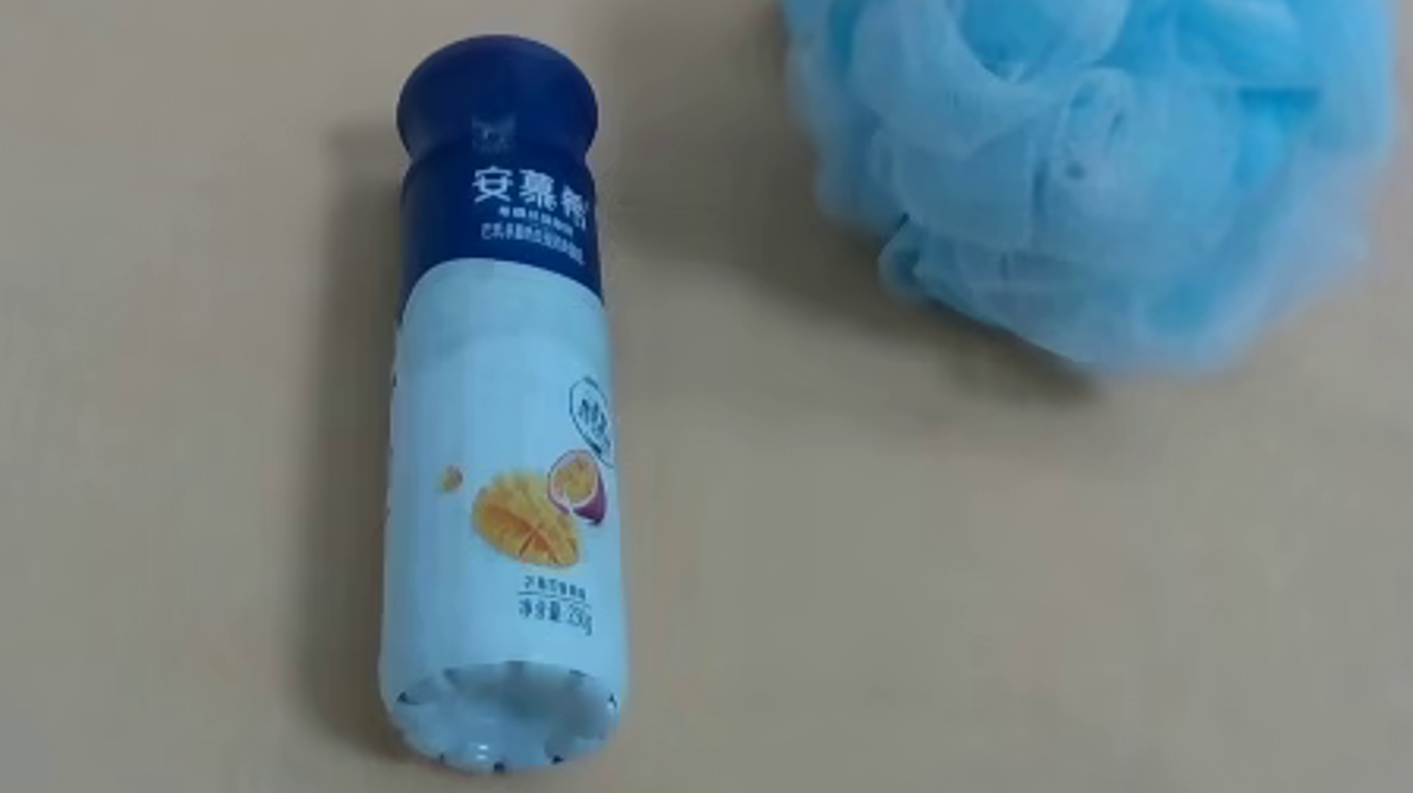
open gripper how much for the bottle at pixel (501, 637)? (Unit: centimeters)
4.7
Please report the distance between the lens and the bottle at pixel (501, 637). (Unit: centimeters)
36.5
